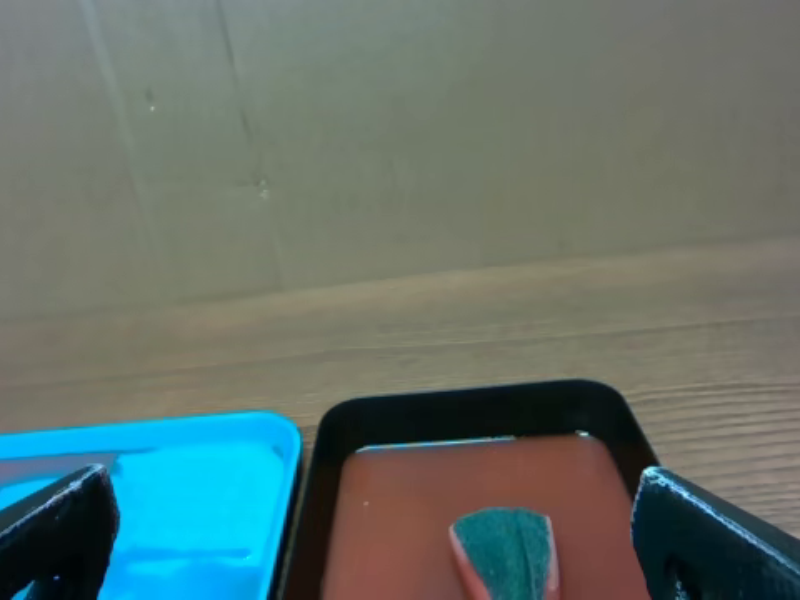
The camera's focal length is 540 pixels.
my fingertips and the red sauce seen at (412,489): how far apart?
Looks like 253 millimeters.
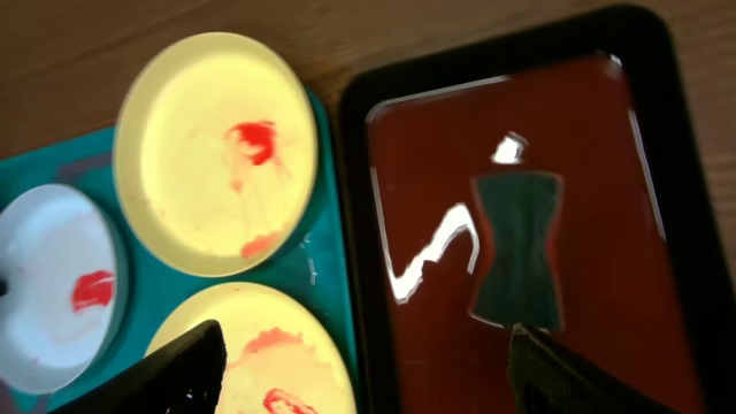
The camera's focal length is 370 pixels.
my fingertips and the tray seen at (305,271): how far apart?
Looks like 192 millimeters.
